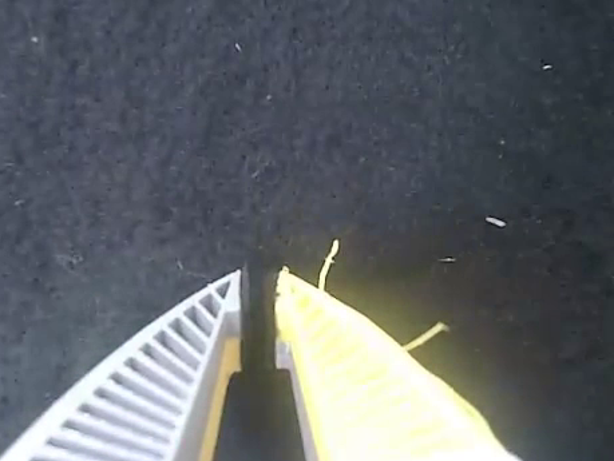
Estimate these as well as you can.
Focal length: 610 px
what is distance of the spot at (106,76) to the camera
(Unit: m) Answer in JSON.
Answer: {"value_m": 0.128}
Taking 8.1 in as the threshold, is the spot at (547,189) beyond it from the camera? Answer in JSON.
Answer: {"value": false}
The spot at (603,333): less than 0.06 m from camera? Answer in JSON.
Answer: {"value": false}
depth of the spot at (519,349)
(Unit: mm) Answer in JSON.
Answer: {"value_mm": 131}
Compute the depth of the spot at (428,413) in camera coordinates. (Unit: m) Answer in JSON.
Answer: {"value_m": 0.086}
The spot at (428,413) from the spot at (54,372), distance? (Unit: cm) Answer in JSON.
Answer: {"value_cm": 8.2}
